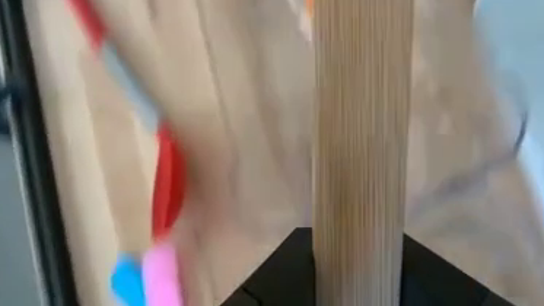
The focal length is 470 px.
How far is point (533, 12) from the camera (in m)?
0.316
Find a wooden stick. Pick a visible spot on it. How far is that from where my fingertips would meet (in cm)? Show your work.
Where the fingertips would meet: at (351, 250), depth: about 11.0 cm
Wooden stick: at (356, 91), depth: about 7.9 cm
Ahead = object depth - fingertip depth = 7.9 - 11.0 = -3.1 cm
Right of the fingertips: about -0.2 cm
Down from the fingertips: about -3.2 cm
Distance = sqrt(ahead^2 + right^2 + down^2) = sqrt((-3.1)^2 + (-0.2)^2 + (-3.2)^2) = 4.5 cm
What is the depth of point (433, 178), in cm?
34.7
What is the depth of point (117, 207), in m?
0.426
